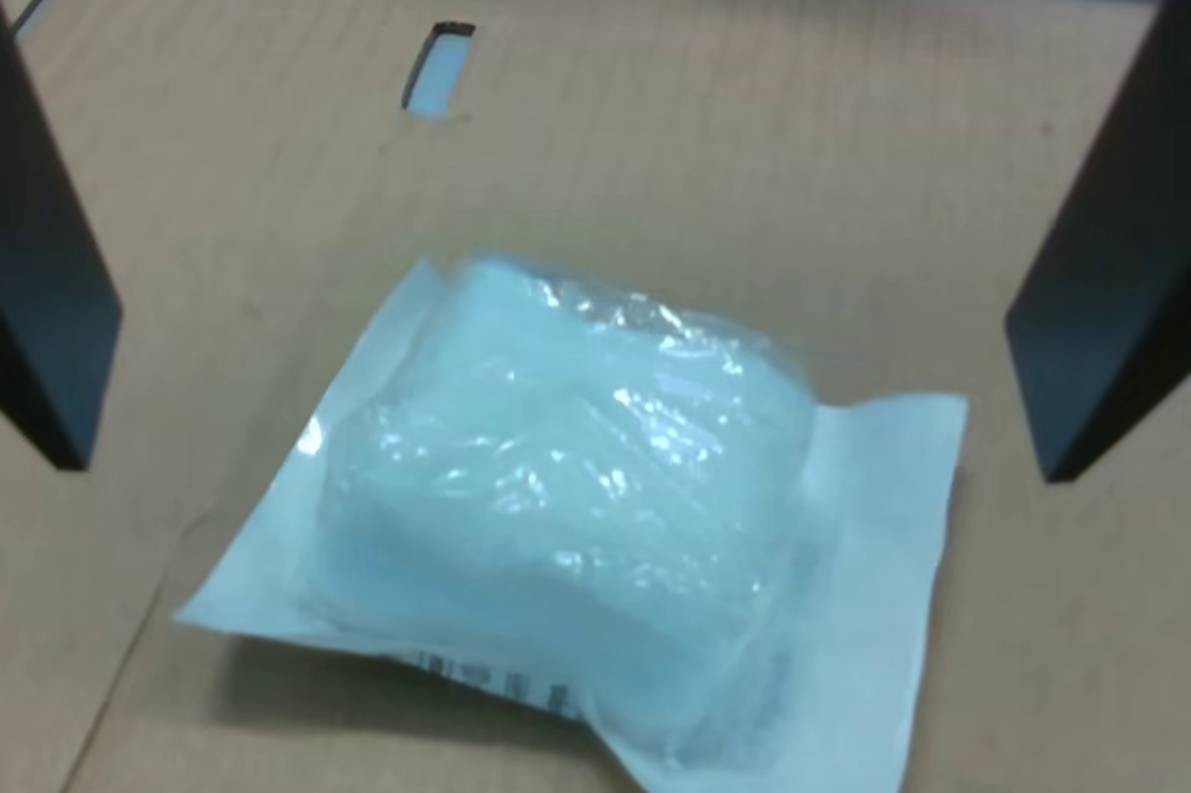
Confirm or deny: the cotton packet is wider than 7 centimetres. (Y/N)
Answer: N
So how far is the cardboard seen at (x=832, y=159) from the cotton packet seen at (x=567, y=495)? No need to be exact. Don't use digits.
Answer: Eleven centimetres
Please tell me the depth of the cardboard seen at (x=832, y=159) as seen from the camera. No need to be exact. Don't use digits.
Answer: Twenty-two centimetres
